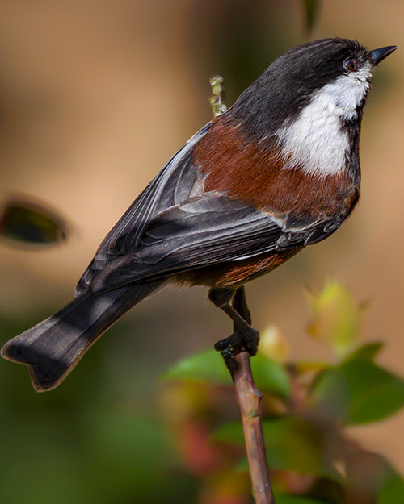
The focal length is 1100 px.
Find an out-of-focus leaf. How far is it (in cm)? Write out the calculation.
Position in the image: (221, 376)
Endpoints: (168, 369), (288, 377)
Apparent size = sqrt((288 - 168)**2 + (377 - 369)**2) = 120 px
Physical size ~ 3.0 cm
Depth = focal length * physical size / apparent size = 1100 * 3.0 / 120 = 27.5 cm
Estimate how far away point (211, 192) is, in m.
0.300
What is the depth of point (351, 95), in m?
0.311
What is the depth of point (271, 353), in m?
0.283
